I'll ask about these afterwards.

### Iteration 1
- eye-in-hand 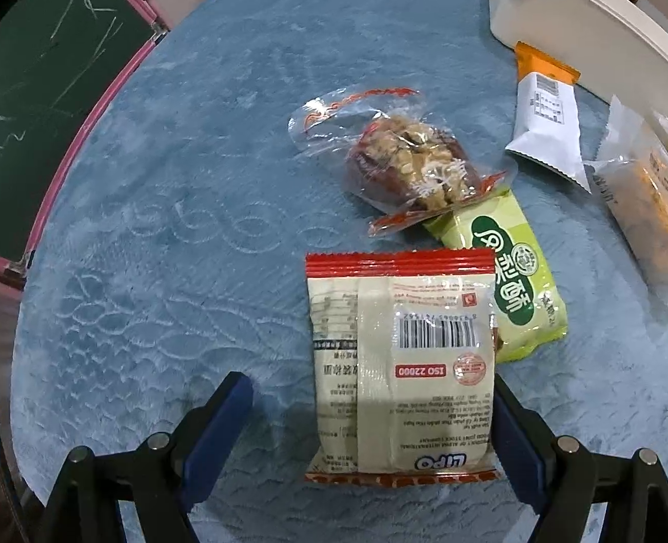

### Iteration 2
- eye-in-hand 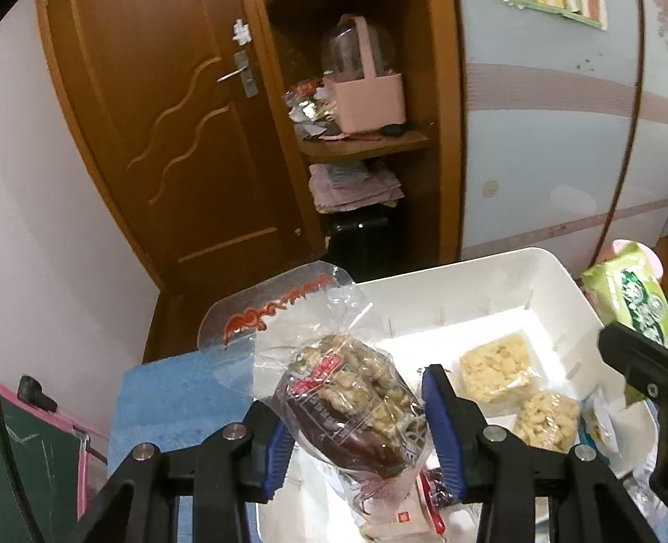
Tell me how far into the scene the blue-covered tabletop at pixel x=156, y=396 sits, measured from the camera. It's 34.9 cm away.
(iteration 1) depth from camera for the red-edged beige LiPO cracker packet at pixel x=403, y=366 The red-edged beige LiPO cracker packet at pixel x=403, y=366 sits about 8.6 cm away.
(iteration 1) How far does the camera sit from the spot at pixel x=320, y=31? That's 17.3 cm.
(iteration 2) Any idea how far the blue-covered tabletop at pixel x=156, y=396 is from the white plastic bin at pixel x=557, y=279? roughly 50.4 cm
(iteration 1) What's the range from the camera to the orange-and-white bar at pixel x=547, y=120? I'd say 12.6 cm.
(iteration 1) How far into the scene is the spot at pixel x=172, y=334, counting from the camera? 11.6 cm from the camera.
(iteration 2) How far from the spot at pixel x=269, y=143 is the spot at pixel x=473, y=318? 110.5 cm or so.
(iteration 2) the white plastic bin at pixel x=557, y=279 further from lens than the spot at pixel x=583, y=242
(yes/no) No
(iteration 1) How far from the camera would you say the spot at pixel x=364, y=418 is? That's 8.4 cm.
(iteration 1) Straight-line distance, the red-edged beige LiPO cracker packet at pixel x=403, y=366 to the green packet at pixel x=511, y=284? They're about 5.5 cm apart.
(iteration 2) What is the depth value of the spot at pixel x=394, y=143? About 70.1 cm from the camera.
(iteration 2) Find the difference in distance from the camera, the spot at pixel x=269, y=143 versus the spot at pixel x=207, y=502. It's 113.6 cm deeper.
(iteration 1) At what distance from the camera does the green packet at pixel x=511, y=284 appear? It's roughly 10.4 cm from the lens.
